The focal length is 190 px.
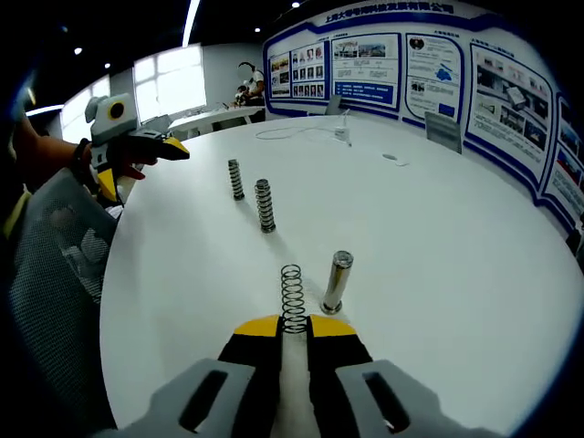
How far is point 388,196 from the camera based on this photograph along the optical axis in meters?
0.27

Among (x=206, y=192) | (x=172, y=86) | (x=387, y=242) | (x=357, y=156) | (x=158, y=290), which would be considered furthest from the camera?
(x=172, y=86)

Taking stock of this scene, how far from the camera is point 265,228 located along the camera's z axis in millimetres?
209

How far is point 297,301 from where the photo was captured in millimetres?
144

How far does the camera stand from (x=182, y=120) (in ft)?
6.86

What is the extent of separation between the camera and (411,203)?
0.26 metres

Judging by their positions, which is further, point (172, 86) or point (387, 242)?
point (172, 86)

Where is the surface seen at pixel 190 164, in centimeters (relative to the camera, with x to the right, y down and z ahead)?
(-26.3, -15.6, 41.3)

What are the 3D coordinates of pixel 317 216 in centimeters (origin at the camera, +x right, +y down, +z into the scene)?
(2.6, -1.2, 23.1)

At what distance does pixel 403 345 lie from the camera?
0.11m

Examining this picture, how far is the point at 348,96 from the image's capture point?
7.270 ft

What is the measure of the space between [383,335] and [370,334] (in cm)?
1.0

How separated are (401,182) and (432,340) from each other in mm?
280

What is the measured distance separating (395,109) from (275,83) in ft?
9.96

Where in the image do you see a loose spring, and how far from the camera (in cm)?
(292, 297), 14.8 cm

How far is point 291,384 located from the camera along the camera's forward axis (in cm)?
9.4

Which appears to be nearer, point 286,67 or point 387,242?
point 387,242

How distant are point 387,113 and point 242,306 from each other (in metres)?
2.54
